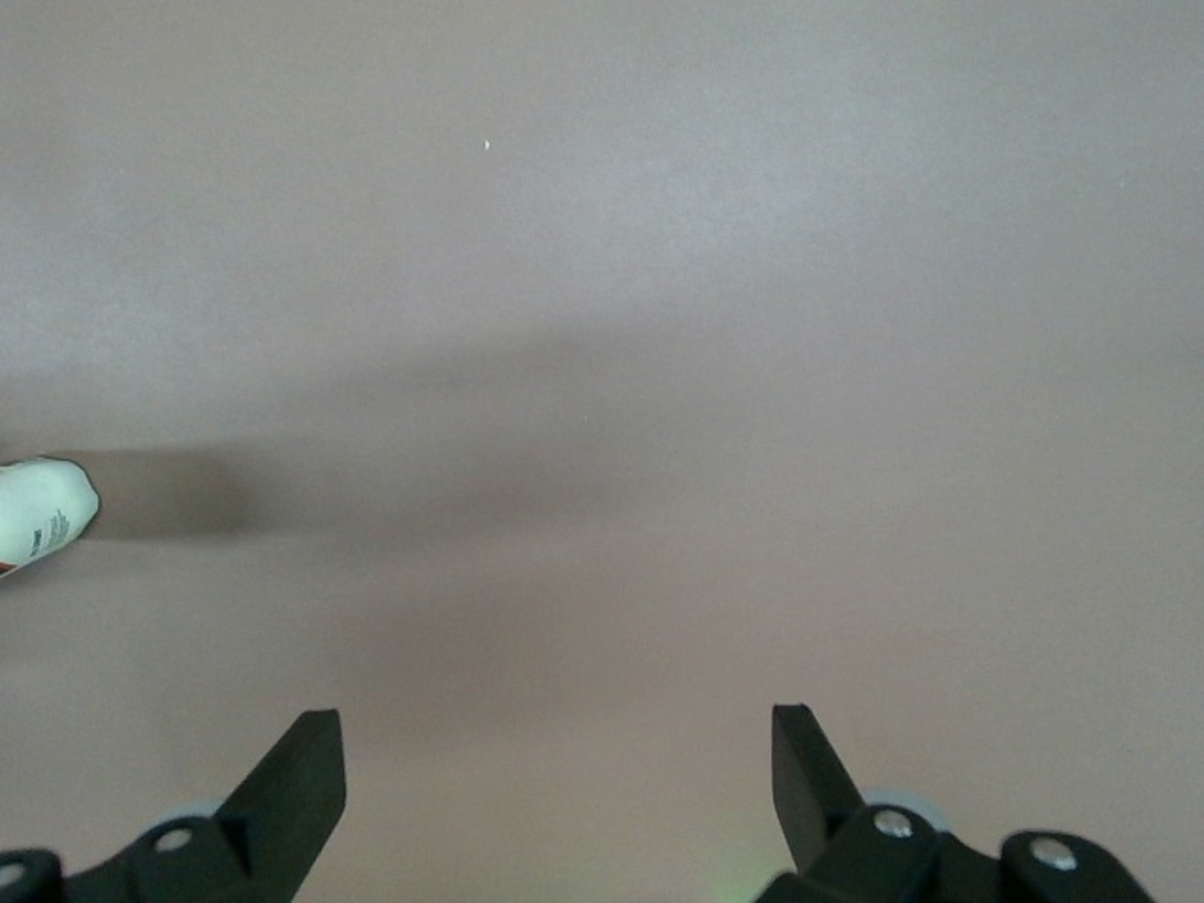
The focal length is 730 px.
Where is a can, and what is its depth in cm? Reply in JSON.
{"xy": [42, 512], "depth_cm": 51.2}
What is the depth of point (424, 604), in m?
0.599
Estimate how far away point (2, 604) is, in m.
0.599
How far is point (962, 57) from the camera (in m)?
0.496
